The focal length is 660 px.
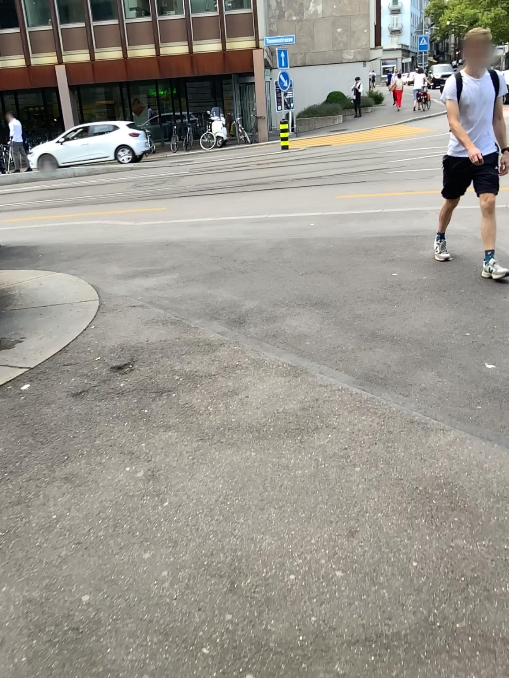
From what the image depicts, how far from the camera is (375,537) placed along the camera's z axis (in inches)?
93.2

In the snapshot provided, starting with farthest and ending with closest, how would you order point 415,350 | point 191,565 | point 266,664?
1. point 415,350
2. point 191,565
3. point 266,664

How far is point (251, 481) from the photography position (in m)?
2.78

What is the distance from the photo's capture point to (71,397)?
3.75m

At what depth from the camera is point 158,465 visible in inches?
116

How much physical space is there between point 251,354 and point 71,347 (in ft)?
4.17

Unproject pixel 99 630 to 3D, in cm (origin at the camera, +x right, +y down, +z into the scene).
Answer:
(-47, 89, 203)

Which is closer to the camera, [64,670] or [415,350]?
[64,670]

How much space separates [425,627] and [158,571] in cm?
89

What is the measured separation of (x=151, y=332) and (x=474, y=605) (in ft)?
10.3

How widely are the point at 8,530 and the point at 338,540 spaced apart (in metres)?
1.26

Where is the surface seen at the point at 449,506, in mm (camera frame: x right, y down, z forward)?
(740, 633, 2509)

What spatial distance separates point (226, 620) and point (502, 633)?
812 mm

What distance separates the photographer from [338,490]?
8.77 feet

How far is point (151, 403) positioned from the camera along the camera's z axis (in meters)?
3.59

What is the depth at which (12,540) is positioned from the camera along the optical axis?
2.51 metres

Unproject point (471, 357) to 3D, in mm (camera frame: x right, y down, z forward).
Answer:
(1260, 105, 3831)

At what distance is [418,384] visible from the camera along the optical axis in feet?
11.7

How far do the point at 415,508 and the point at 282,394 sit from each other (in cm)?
122

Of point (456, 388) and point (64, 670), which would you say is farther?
point (456, 388)

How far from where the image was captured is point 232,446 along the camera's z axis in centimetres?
307

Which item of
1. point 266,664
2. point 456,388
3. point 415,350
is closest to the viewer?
point 266,664
